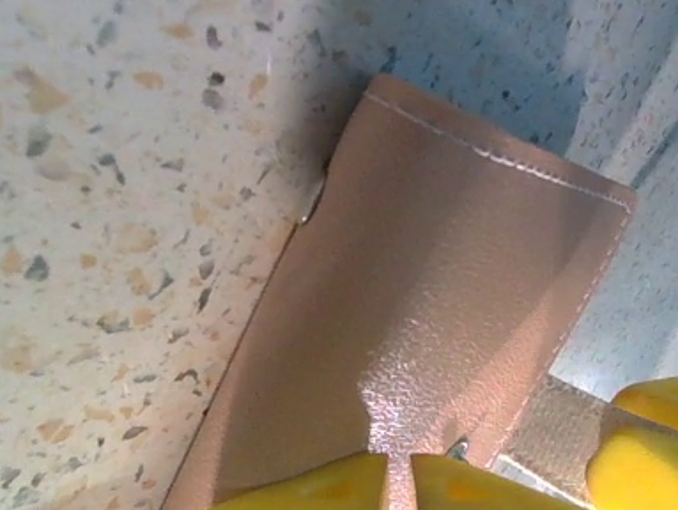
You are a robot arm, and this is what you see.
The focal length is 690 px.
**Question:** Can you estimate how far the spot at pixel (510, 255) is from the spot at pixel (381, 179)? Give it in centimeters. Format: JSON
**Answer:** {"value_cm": 2.5}

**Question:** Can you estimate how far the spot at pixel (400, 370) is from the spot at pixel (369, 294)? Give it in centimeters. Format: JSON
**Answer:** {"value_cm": 1.2}

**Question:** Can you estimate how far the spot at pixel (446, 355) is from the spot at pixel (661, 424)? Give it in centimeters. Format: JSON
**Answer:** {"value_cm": 7.9}

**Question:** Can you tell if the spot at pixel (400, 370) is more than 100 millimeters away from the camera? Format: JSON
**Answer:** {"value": false}

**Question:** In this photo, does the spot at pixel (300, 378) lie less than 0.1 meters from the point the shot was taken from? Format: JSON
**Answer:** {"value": true}

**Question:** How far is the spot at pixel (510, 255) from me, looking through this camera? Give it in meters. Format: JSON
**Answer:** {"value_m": 0.088}

